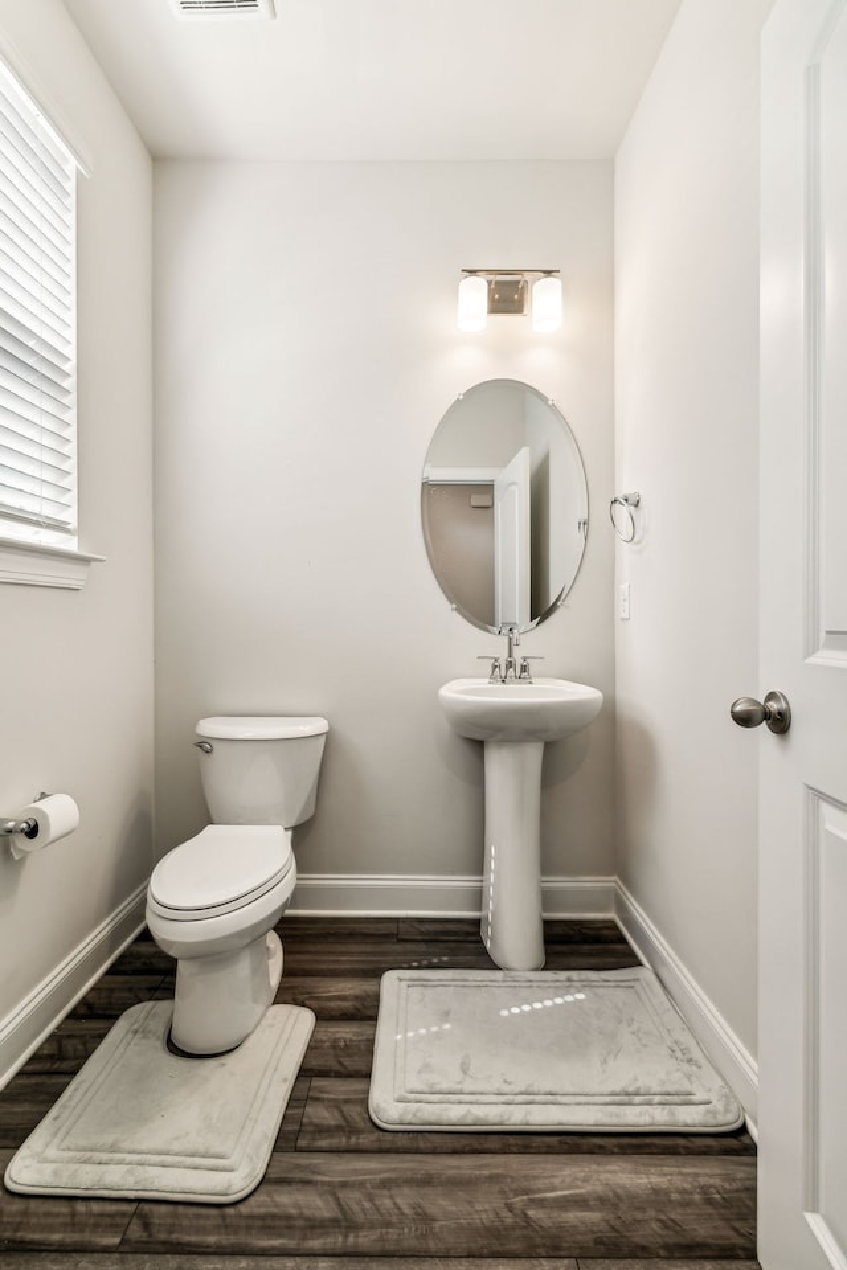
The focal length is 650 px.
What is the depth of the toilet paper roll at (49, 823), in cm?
139.6
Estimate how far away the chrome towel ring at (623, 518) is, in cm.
200.4
